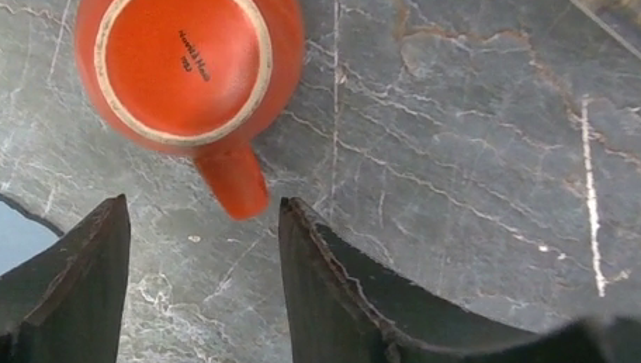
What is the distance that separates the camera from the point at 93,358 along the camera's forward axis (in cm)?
9.3

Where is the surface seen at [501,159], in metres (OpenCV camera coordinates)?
(0.055, -0.007, 0.205)

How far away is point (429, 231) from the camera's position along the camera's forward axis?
0.683 feet

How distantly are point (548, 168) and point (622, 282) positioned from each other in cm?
5.0

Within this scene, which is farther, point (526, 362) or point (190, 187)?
point (190, 187)

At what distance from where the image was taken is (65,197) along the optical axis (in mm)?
184

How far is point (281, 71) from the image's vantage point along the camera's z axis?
0.446 feet

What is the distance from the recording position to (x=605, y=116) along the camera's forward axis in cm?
20.6

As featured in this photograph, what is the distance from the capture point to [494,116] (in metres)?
0.200

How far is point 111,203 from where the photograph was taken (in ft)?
0.431

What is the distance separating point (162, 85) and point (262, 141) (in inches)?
2.60

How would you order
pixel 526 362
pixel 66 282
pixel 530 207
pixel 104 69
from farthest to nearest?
1. pixel 530 207
2. pixel 104 69
3. pixel 66 282
4. pixel 526 362

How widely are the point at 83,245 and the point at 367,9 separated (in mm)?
115

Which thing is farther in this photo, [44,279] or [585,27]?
[585,27]

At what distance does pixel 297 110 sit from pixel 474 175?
6.1 centimetres

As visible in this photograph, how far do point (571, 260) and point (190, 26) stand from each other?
6.14 inches

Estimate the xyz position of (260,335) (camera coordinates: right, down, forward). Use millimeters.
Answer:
(-21, 52, 210)

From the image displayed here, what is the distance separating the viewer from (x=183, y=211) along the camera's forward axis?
0.631 feet

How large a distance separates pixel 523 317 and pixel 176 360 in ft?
0.390

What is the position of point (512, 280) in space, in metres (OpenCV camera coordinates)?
(0.062, 0.032, 0.219)

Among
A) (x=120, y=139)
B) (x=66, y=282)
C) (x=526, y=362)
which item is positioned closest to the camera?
(x=526, y=362)

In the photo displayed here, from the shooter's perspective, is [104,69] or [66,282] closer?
[66,282]

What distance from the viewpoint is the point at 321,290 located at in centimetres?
9.1
